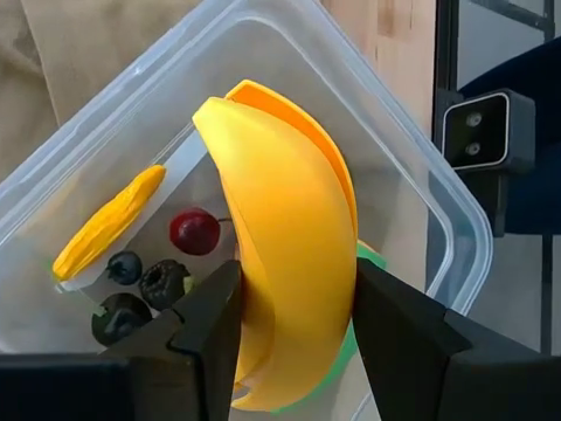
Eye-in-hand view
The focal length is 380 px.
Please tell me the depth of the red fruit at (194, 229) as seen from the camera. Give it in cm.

17.9 cm

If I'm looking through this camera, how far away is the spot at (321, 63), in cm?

16.5 cm

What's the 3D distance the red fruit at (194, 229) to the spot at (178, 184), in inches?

1.0 in

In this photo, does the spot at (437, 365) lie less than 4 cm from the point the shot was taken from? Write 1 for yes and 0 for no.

0

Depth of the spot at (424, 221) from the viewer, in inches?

9.8 in

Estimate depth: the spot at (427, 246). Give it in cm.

25.1 cm

